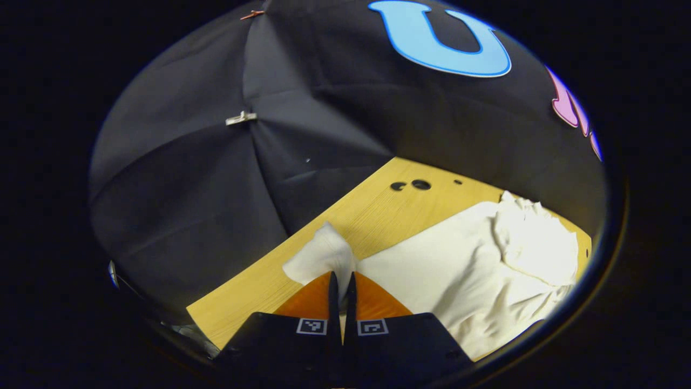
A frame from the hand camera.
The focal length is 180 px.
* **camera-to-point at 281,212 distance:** 64.2 centimeters.
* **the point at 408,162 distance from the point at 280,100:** 49.2 centimeters.
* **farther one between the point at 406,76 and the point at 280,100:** The point at 280,100.
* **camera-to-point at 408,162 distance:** 53.1 centimeters.
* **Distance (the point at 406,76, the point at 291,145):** 43.9 centimeters.
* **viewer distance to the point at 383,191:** 40.9 centimeters.
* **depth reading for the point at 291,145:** 55.4 centimeters.
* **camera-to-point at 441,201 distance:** 35.7 centimeters.
